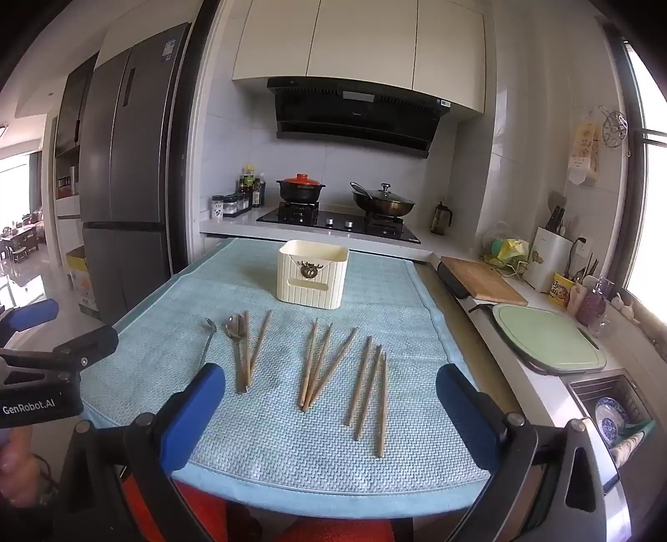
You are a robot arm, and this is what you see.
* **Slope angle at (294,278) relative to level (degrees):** 88
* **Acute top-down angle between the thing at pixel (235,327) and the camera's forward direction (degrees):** 18
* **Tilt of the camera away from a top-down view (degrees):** 68
